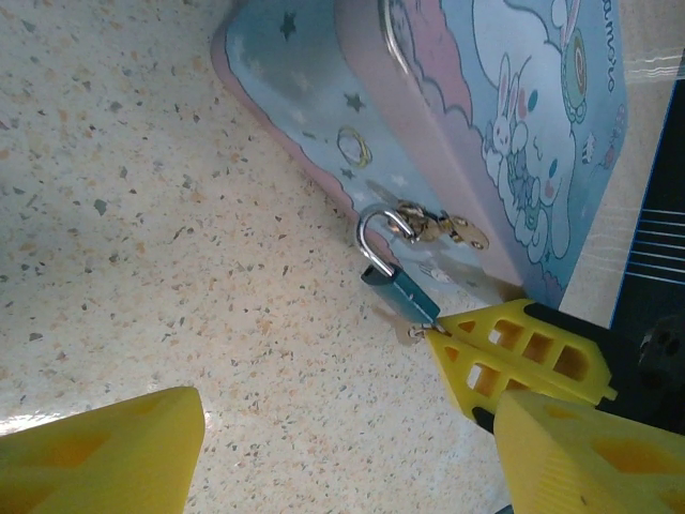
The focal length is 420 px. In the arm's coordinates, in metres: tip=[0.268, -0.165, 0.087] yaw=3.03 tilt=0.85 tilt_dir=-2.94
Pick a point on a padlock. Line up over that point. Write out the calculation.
Padlock: pixel (389, 278)
Where the gripper would land: (187, 318)
Gap right in the image ≈ 0.055 m
Gap up in the image ≈ 0.011 m
Image right, in the arm's axes = (cos(yaw), sin(yaw)) = (cos(3.03), sin(3.03)) = (-0.994, 0.111)
Image up, in the arm's axes = (-sin(yaw), cos(yaw)) = (-0.111, -0.994)
Move = gap right · image right + gap up · image up = 0.055 · (-0.994, 0.111) + 0.011 · (-0.111, -0.994) = (-0.056, -0.005) m
New position = tip + move = (0.268, -0.165) + (-0.056, -0.005) = (0.212, -0.170) m
Distance to move = √((-0.056)² + (-0.005)²) = 0.056 m
Already lined up (within 0.02 m)? 0.056 ≥ 0.02, so no
